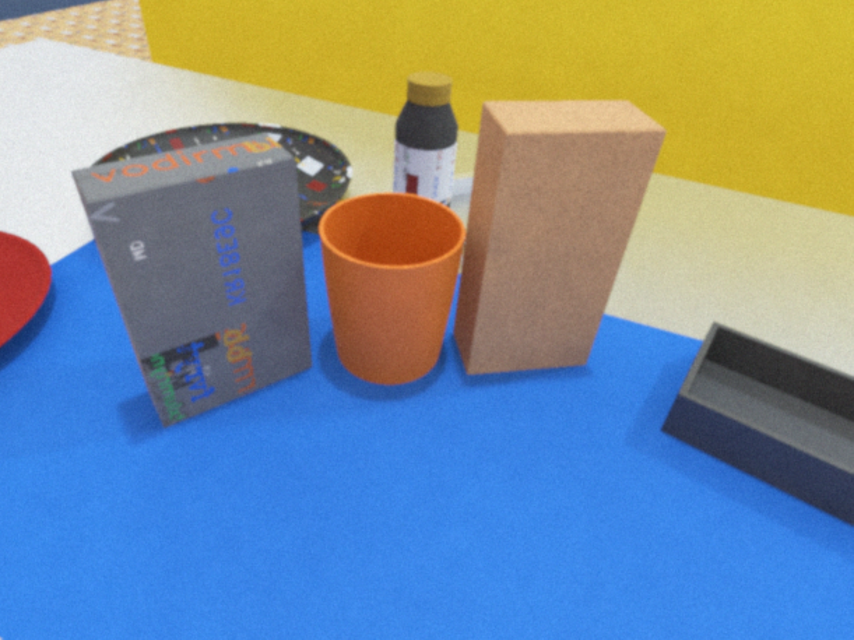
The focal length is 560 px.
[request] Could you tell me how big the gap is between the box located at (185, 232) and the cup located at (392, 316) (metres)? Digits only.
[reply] 0.010
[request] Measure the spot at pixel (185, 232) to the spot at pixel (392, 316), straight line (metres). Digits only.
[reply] 0.095
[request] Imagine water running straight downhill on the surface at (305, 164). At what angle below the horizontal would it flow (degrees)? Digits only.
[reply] 25
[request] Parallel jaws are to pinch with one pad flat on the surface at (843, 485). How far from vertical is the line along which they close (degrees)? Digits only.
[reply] 90
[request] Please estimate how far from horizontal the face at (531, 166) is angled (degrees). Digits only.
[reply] 90
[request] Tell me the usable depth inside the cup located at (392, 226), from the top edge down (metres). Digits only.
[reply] 0.075
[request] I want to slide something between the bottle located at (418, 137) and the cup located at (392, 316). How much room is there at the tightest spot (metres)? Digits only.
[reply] 0.100
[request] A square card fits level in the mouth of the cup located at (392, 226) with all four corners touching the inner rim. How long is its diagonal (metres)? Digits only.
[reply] 0.066
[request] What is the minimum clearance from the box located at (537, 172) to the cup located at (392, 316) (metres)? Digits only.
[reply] 0.004
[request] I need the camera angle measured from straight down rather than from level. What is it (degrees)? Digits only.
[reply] 50
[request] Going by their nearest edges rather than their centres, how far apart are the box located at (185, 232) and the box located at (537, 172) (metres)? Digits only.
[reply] 0.082
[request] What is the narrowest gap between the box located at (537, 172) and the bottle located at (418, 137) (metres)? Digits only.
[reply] 0.120
